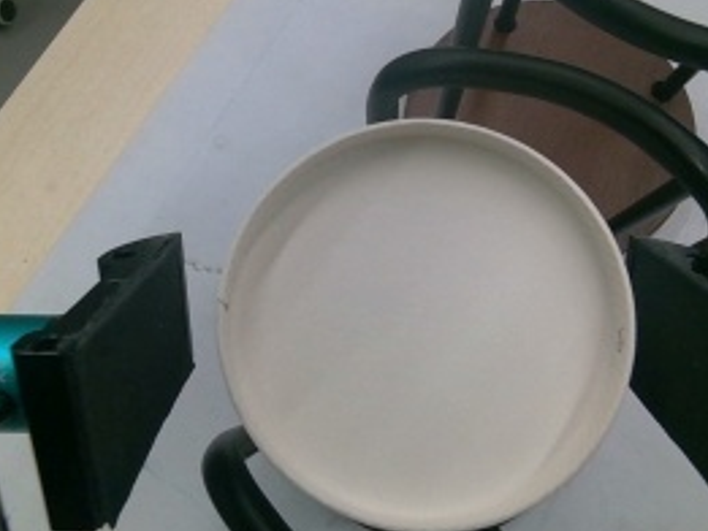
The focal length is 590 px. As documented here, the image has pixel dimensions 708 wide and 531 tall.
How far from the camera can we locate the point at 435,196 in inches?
3.19

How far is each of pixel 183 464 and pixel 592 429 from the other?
6.72 inches

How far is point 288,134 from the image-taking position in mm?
233

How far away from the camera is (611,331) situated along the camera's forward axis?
72 millimetres

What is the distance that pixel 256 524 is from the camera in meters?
0.083

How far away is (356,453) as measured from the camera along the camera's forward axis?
0.242 feet

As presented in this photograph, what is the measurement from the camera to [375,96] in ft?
0.351

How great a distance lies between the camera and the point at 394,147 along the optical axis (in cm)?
8.2

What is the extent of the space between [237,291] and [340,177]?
0.83 inches

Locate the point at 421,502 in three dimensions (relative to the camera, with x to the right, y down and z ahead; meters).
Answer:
(0.008, 0.029, 0.072)

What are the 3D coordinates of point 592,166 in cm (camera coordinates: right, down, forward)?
(8.7, -3.6, 21.4)

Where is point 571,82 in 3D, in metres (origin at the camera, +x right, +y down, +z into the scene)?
(0.034, -0.029, 0.092)

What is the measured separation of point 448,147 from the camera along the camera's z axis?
81 millimetres

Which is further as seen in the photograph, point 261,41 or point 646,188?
point 261,41

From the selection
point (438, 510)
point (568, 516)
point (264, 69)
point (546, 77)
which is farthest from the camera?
point (264, 69)

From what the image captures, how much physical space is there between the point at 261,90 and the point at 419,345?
18.6cm

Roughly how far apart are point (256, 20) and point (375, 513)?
0.222 metres

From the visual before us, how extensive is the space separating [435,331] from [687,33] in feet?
0.220

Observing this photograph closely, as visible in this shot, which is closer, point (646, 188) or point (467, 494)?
point (467, 494)

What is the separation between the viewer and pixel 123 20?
272mm

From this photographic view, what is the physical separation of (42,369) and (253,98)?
18.6 cm

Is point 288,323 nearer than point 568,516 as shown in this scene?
Yes

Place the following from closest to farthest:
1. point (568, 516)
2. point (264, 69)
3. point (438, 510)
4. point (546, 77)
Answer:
point (438, 510)
point (546, 77)
point (568, 516)
point (264, 69)
